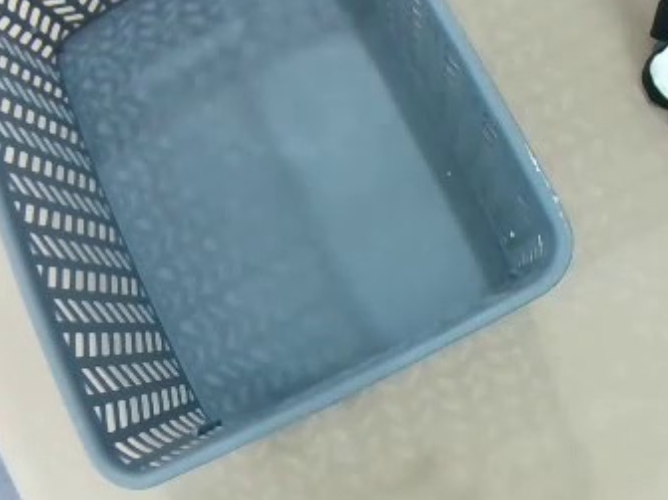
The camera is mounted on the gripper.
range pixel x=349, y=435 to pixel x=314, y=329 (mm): 64
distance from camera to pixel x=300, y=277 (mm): 412
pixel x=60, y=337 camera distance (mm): 309
